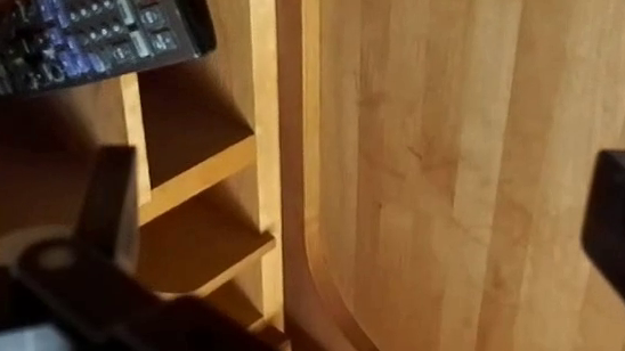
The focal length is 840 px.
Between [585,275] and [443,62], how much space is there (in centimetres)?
16.5

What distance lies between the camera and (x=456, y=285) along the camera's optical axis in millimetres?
673

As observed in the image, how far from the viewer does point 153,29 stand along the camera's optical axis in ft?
1.019

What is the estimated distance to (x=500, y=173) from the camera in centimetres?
58.6

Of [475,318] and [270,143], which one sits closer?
[270,143]

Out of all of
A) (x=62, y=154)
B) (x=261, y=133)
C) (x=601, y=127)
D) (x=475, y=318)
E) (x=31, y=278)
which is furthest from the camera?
(x=475, y=318)

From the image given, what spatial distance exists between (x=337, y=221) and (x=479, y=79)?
0.745 ft

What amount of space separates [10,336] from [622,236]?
106mm

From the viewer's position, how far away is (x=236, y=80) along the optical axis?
45.6 cm

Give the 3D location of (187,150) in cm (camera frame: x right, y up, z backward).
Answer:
(-6.8, 1.3, -45.0)

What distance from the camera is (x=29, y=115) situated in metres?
0.449

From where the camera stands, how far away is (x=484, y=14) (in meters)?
0.532

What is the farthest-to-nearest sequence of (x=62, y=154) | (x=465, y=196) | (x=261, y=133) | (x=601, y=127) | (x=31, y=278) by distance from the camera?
(x=465, y=196)
(x=601, y=127)
(x=261, y=133)
(x=62, y=154)
(x=31, y=278)

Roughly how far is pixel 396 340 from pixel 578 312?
203mm

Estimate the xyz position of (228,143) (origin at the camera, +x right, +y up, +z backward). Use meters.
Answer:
(-0.047, 0.018, -0.459)

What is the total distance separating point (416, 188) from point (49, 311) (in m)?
0.557

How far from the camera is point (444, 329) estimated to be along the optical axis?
71.0cm

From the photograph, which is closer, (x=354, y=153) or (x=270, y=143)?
(x=270, y=143)

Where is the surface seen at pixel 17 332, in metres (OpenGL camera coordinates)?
(-0.039, -0.021, -0.110)

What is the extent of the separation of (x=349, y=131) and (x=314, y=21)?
0.096 metres

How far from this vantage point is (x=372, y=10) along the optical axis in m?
0.595

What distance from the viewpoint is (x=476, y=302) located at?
2.184 feet

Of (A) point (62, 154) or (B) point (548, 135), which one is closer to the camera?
(A) point (62, 154)
